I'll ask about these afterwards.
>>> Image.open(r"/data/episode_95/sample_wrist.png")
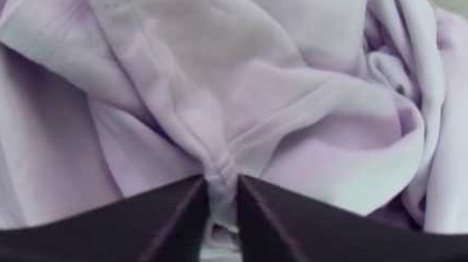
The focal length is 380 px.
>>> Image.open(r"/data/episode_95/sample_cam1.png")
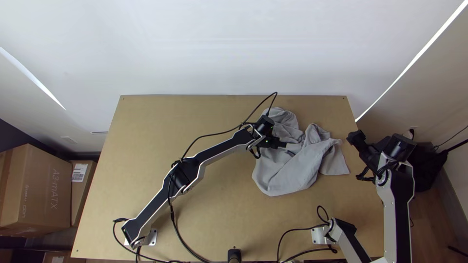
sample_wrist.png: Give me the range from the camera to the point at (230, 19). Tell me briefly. Roughly 4.8 inches from the viewpoint.
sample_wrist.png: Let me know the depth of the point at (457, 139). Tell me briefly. 6.2 inches.
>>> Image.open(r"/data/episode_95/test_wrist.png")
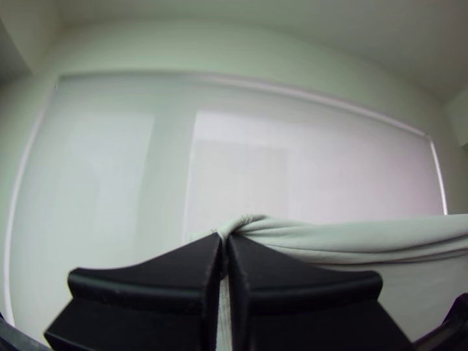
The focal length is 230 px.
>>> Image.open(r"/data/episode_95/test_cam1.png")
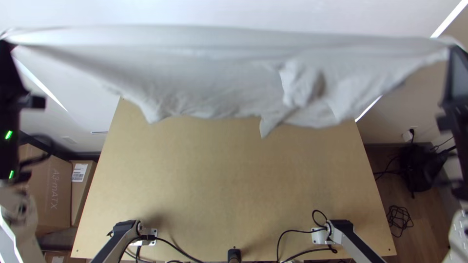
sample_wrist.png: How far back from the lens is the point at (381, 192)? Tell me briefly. I'd estimate 5.3 inches.
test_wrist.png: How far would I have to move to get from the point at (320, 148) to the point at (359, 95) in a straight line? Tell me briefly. roughly 14.9 inches
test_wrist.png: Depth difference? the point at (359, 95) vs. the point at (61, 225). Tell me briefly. Roughly 12.1 inches.
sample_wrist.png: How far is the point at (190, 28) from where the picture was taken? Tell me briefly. Close to 4.7 inches.
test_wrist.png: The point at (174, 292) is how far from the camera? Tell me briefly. I'd say 1.5 inches.
